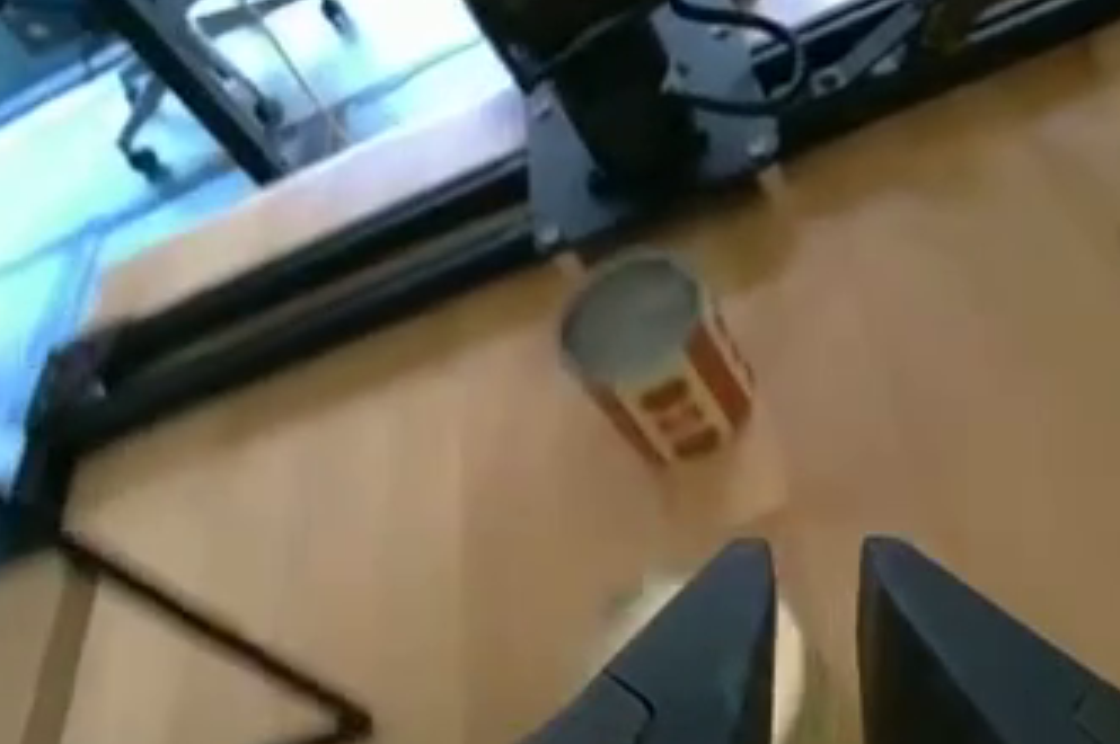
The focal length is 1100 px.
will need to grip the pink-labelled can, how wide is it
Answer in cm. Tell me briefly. Around 5.8 cm across.
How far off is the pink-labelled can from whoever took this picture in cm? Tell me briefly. That's 41.6 cm.
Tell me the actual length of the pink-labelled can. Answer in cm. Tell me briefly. Maybe 8.5 cm.
